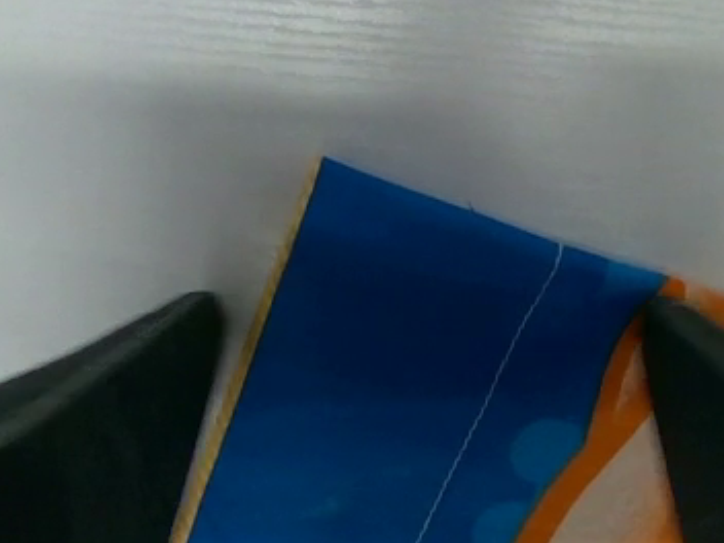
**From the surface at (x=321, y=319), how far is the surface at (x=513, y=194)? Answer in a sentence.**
I get 1.6 inches.

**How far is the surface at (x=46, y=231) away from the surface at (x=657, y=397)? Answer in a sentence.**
It's about 4.4 inches.

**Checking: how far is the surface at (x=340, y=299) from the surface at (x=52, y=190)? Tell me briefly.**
2.1 inches

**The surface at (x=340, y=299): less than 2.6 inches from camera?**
No

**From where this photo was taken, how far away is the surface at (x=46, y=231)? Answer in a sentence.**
The depth is 5.9 inches.

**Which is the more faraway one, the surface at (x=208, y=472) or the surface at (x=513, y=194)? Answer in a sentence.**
I think the surface at (x=208, y=472).

